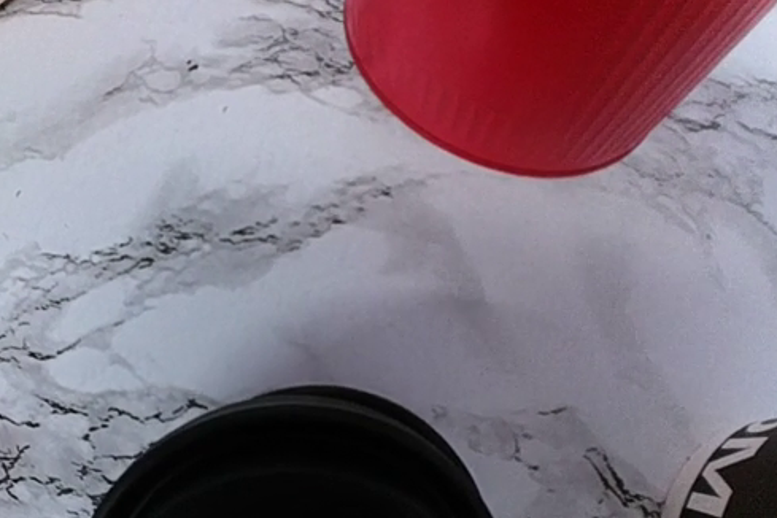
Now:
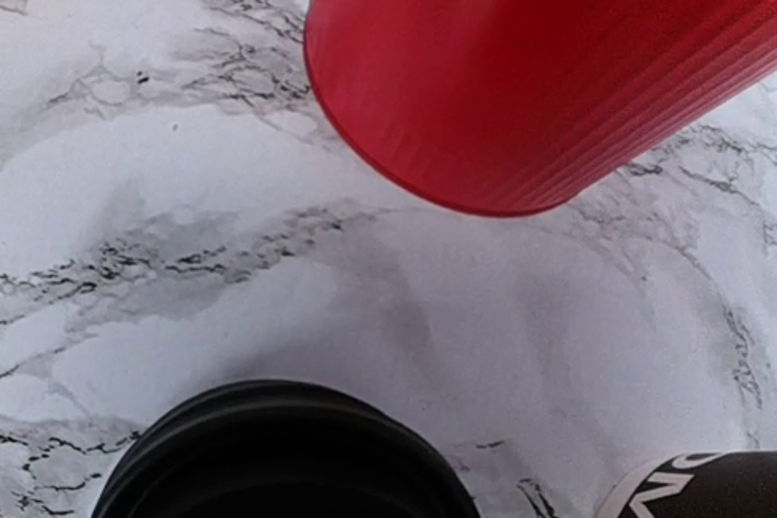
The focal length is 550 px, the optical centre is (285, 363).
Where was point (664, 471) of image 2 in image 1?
[739, 436]
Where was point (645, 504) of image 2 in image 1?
[718, 471]
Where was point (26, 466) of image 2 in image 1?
[86, 436]
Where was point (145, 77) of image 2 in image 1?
[194, 64]
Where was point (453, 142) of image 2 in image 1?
[488, 95]
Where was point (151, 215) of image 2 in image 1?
[205, 191]
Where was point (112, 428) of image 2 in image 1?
[169, 397]
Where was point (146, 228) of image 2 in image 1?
[201, 204]
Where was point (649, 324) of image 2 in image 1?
[716, 285]
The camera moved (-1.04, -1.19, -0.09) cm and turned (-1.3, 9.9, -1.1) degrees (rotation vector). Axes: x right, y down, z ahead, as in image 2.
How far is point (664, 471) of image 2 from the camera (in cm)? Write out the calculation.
In image 1: (739, 436)
Lens distortion: too large to triangulate
Depth by eye ~ 12.8 cm
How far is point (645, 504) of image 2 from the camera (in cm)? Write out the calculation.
In image 1: (718, 471)
Lens distortion: too large to triangulate
Depth by eye ~ 12.4 cm
